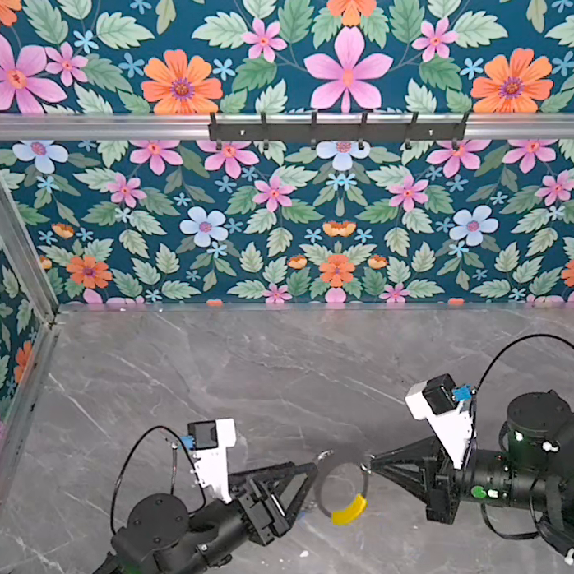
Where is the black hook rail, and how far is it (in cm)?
(265, 130), 94.0 cm
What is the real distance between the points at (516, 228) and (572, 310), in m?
0.246
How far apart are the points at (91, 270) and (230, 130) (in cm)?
44.6
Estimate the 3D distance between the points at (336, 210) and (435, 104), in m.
0.249
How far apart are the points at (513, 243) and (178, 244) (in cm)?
64.4
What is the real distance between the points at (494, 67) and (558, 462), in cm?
63.6
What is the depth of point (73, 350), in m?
1.174
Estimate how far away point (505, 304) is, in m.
1.274
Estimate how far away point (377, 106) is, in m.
0.947
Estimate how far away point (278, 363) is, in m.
1.140
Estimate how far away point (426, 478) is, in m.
0.645
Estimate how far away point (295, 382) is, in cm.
111.4
